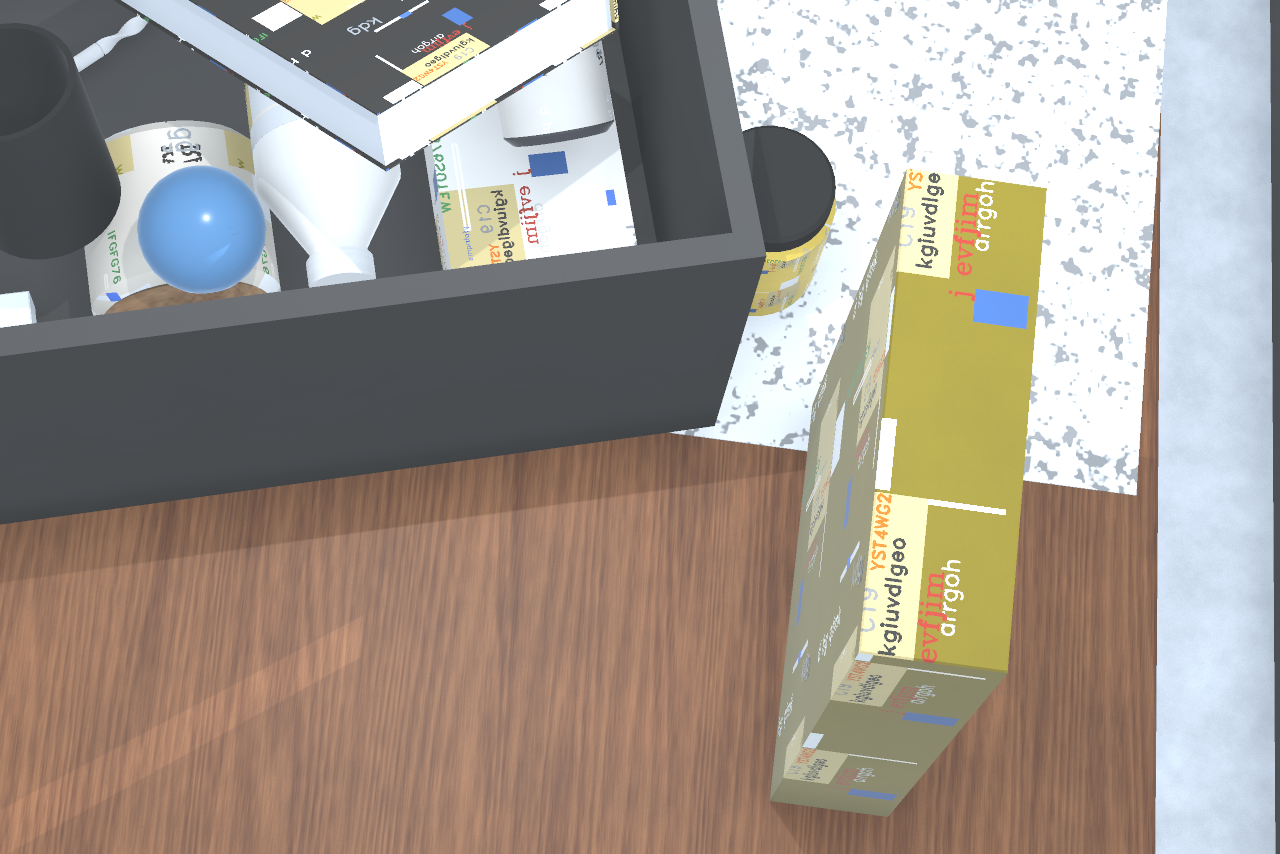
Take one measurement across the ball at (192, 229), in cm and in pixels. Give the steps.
True span ≈ 5.6 cm
Opposite edges: (137, 229), (266, 229)
Apparent span = 266 - 137 = 129 px
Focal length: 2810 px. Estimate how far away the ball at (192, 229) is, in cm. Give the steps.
Depth = focal length · true span / apparent span = 2810 · 5.6 / 129 = 122.0 cm
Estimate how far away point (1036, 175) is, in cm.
141.7
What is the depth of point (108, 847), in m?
1.278
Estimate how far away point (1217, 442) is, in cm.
203.4
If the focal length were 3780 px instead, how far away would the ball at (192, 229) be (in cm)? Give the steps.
Depth = focal length · true span / apparent span = 3780 · 5.6 / 129 = 164.1 cm
